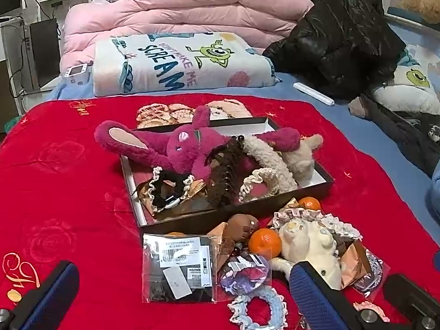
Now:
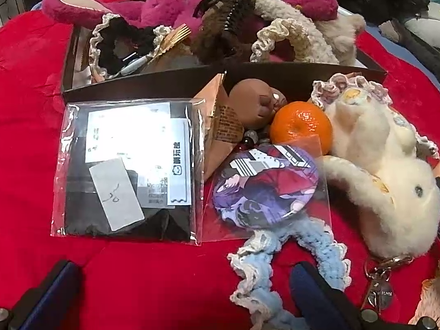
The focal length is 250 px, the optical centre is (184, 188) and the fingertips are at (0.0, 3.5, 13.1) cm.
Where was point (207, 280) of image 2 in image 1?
[219, 317]
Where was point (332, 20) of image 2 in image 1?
[295, 151]
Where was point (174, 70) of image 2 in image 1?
[199, 214]
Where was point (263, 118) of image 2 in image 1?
[245, 238]
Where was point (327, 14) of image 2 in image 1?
[292, 148]
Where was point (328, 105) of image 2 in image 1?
[281, 226]
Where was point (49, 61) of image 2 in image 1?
[98, 176]
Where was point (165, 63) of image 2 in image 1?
[190, 203]
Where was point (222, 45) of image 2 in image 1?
[224, 199]
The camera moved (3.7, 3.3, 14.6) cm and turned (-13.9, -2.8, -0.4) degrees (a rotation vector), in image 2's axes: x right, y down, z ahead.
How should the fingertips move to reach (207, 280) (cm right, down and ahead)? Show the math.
Same point in image 1: (219, 317)
Lens distortion: too large to triangulate
Estimated depth ≈ 10.3 cm
Right of the camera ≈ 1.0 cm
Down from the camera ≈ 4.0 cm
Offset = (right, down, depth) − fingertips = (1.0, 4.0, 10.3) − (0.0, 3.5, 13.1) = (1.0, 0.5, -2.8) cm
Would closing now pinch that exact spot? maybe
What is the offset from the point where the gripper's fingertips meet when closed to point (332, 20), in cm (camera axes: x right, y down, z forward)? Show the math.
Same point in image 1: (295, 151)
Lens distortion: too large to triangulate
Estimated depth ≈ 18.1 cm
Right of the camera ≈ 15.3 cm
Down from the camera ≈ -17.4 cm
Offset = (right, down, depth) − fingertips = (15.3, -17.4, 18.1) − (0.0, 3.5, 13.1) = (15.3, -20.9, 5.0) cm
Would closing now pinch that exact spot? no
